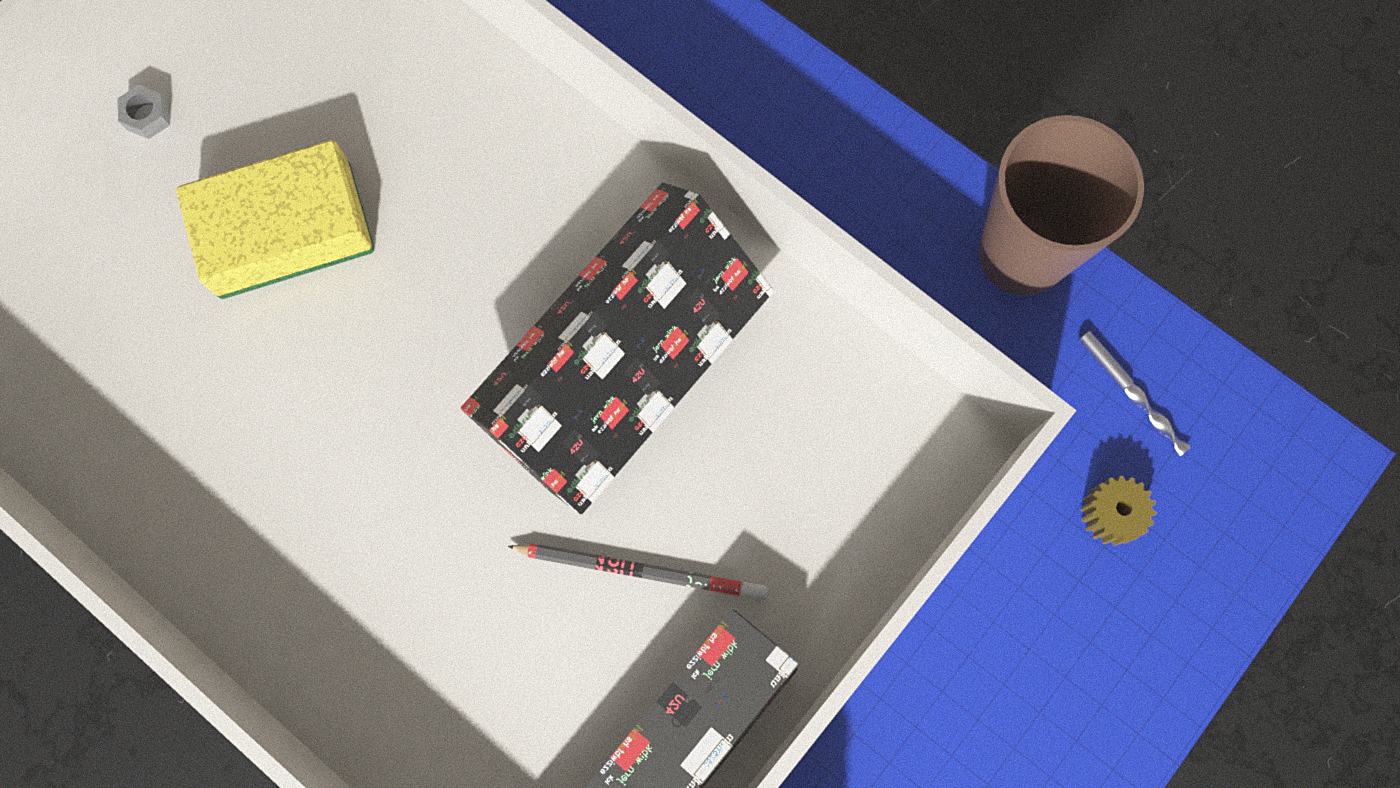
lens-to-sponge near (x=274, y=220) distance = 30.4 inches
point-to-point distance the drill bit near (x=1130, y=388)–the sponge near (x=274, y=220) = 19.5 inches
the sponge near (x=274, y=220) aperture needed = 2.7 inches
the gear aperture needed = 1.4 inches
physical length of the sponge near (x=274, y=220) = 3.8 inches
the drill bit depth from viewpoint = 30.6 inches
